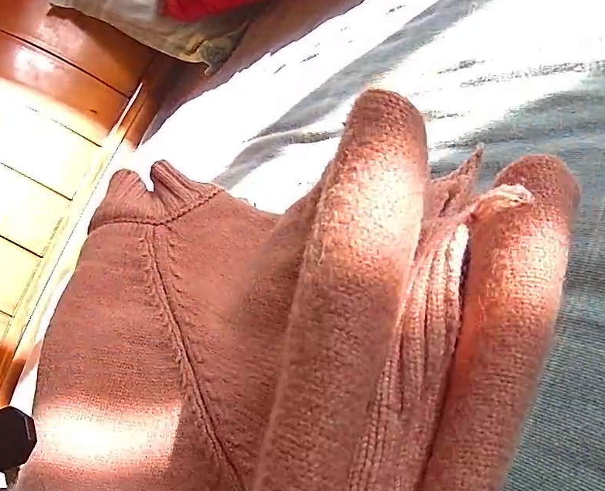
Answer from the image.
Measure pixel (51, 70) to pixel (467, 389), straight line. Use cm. about 114.8 cm
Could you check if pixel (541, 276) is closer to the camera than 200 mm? yes
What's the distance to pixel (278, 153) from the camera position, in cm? about 57.4 cm
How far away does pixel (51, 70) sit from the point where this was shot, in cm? about 104.7 cm
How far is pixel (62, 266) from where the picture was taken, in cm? about 100.5 cm
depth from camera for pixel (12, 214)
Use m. about 0.984 m
